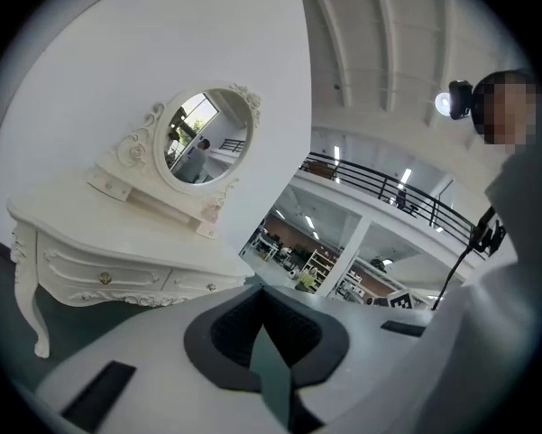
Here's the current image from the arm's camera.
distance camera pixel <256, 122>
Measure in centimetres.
roughly 75.3 centimetres

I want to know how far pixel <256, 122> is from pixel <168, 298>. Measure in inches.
roughly 40.3 inches

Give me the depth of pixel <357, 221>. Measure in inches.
roughly 124.1 inches

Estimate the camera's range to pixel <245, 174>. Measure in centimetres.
roughly 92.1 centimetres

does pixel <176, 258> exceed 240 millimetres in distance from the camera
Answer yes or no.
yes

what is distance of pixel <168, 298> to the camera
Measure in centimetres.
roughly 39.1 centimetres

